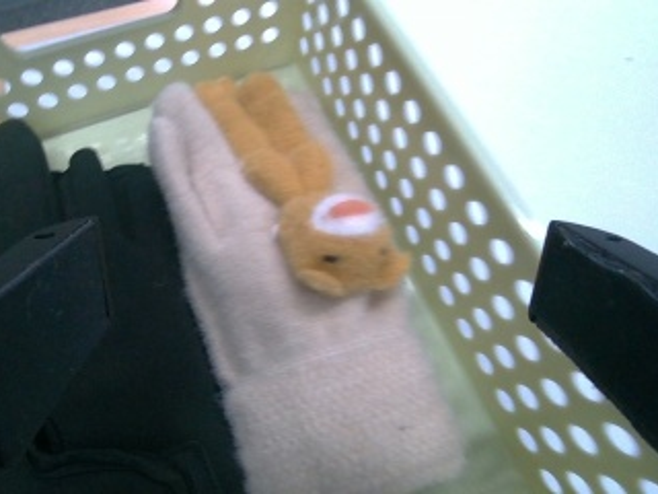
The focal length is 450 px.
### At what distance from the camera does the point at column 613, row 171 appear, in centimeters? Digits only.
25

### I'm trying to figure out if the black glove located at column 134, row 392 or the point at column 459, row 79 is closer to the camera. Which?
black glove located at column 134, row 392

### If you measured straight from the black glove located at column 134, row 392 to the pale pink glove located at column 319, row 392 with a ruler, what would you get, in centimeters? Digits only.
7

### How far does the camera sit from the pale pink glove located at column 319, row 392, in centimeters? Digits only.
15

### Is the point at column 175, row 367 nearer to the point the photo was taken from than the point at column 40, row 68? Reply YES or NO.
YES

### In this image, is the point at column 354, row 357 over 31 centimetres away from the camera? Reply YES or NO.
NO

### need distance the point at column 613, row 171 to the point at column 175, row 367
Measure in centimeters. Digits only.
24

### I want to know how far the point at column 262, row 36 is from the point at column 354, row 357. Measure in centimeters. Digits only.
18

